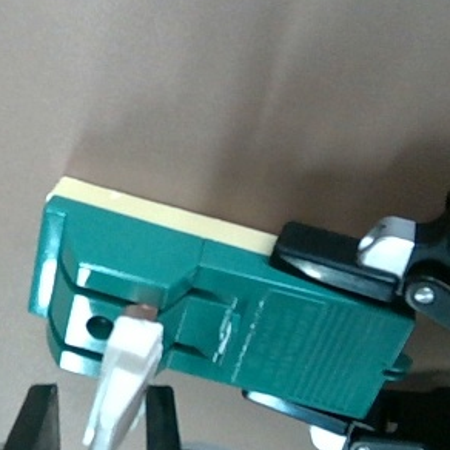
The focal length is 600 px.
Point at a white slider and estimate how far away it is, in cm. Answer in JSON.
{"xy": [120, 390], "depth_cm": 15.1}
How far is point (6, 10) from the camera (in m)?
0.183
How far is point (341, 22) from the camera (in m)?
0.167
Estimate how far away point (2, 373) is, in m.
0.242
